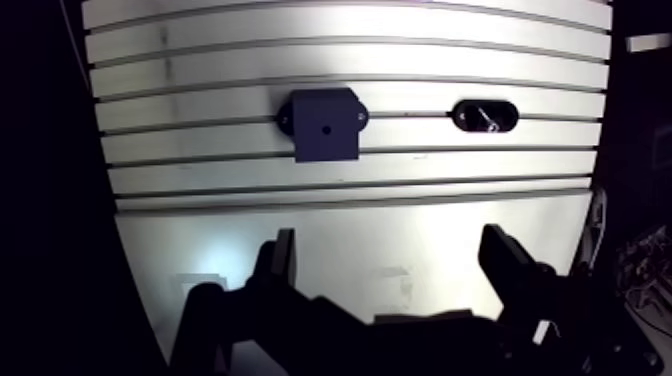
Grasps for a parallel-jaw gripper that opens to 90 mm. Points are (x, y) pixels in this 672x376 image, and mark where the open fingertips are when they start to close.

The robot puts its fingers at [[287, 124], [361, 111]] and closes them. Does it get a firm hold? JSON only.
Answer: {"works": true}

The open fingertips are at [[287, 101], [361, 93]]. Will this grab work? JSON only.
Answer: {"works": true}

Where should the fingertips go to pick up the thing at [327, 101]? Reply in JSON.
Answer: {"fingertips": [[288, 124], [362, 122]]}

